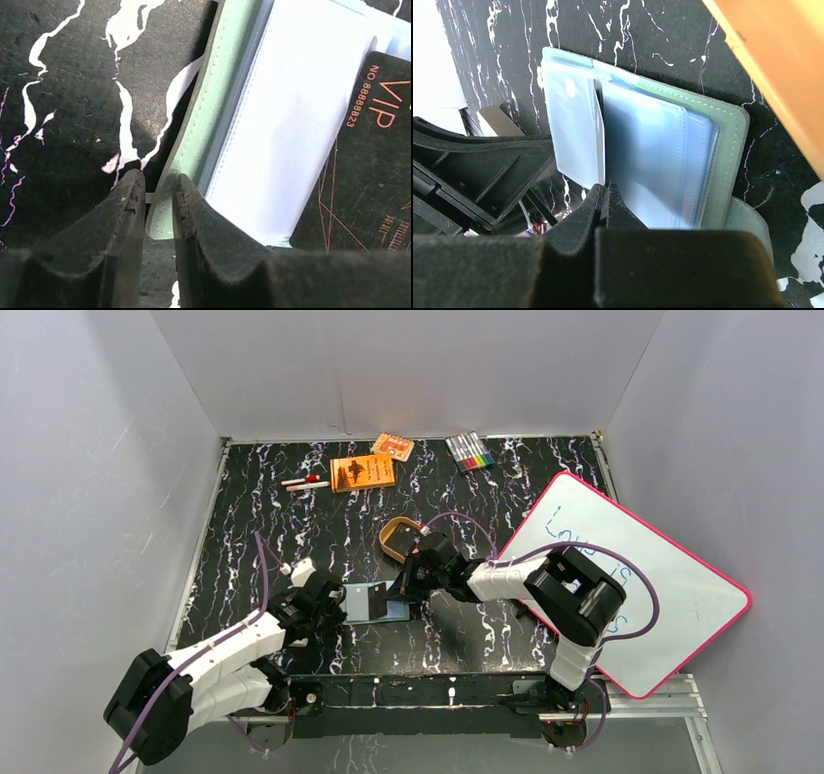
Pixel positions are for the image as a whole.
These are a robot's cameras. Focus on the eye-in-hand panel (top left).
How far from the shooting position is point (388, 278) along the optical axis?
1.37 inches

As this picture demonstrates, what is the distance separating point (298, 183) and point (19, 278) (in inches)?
5.62

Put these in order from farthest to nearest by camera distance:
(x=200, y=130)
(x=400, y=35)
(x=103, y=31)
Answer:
(x=400, y=35), (x=200, y=130), (x=103, y=31)

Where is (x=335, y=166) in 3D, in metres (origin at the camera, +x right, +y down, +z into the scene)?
(0.050, 0.004, 0.169)

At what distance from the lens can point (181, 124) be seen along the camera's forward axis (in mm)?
148

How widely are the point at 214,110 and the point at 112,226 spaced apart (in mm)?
67

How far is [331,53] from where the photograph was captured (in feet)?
0.495

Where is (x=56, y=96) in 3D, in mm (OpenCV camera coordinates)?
(-46, -18, 126)

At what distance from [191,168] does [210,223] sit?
57mm

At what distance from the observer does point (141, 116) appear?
0.461ft

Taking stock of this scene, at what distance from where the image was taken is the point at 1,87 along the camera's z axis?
11.8 centimetres

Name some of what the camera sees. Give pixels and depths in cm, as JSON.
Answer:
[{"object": "black credit card", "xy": [404, 157], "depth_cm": 16.6}]

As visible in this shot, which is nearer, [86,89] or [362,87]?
[86,89]

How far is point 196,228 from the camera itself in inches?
3.71

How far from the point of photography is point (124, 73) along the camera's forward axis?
0.132m

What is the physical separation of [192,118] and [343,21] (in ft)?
0.205

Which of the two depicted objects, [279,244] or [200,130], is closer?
[200,130]

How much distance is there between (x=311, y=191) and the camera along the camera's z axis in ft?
0.564
